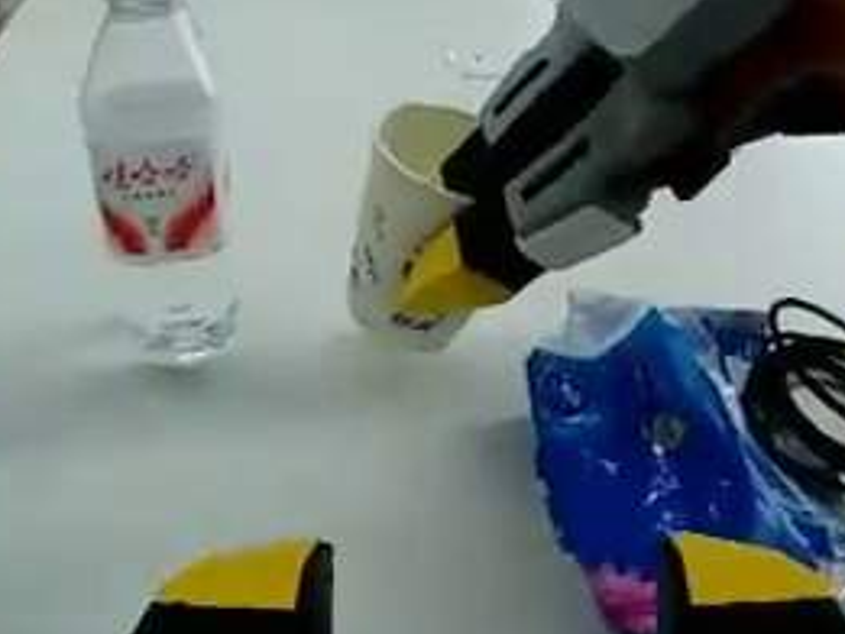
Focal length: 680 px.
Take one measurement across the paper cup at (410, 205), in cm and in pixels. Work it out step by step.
Actual size: about 9.3 cm
Opposite edges: (406, 347), (414, 104)
Apparent size = sqrt((414 - 406)^2 + (347 - 104)^2) = 243 px
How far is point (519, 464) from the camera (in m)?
0.261
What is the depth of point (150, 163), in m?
0.210
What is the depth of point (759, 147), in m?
0.552
